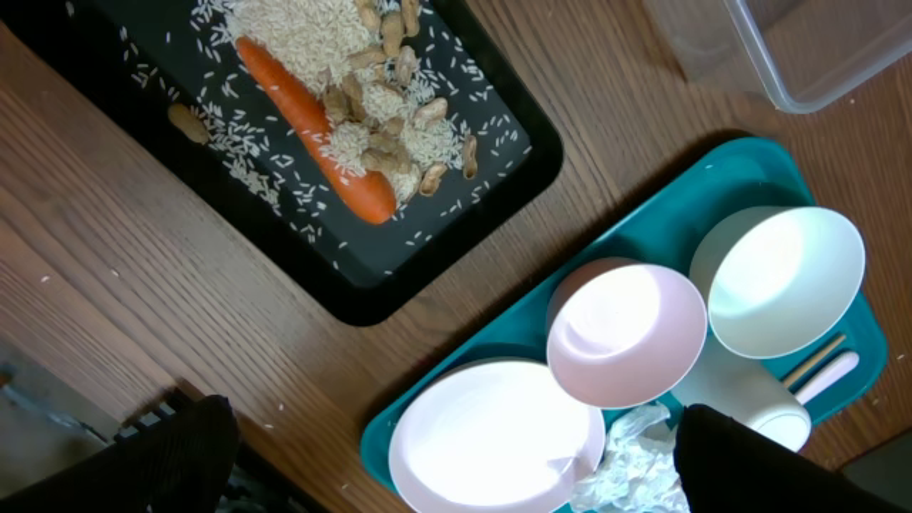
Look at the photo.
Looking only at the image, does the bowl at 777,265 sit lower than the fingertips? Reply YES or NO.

NO.

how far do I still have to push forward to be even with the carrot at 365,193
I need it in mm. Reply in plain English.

The gripper's remaining advance to be level with the carrot at 365,193 is 208 mm.

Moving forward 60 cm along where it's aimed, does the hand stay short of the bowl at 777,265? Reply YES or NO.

NO

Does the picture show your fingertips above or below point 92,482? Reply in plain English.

In the picture, the fingertips are above point 92,482.

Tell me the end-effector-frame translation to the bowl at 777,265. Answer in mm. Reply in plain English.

Measured from the fingertips in the gripper's own frame, the bowl at 777,265 lies 258 mm to the right, 96 mm down and 259 mm forward.

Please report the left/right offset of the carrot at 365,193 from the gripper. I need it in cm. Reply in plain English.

For the fingers to line up with the carrot at 365,193, the hand should shift 5.7 cm to the left.

